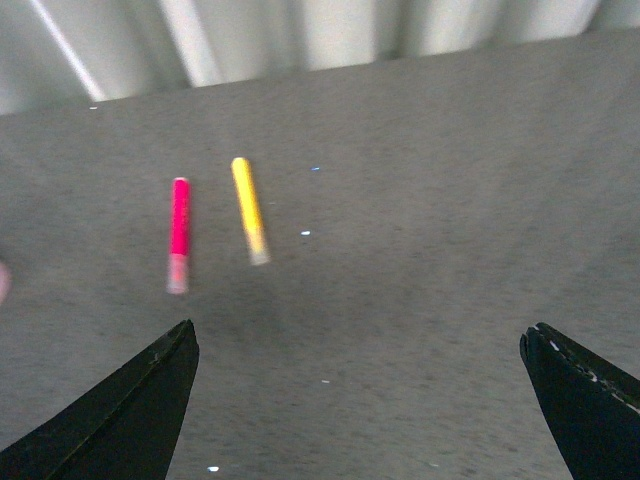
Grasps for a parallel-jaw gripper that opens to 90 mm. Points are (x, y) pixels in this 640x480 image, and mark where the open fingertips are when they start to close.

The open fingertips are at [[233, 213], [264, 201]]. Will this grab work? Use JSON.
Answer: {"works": true}

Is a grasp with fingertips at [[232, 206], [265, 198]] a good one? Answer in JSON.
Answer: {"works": true}

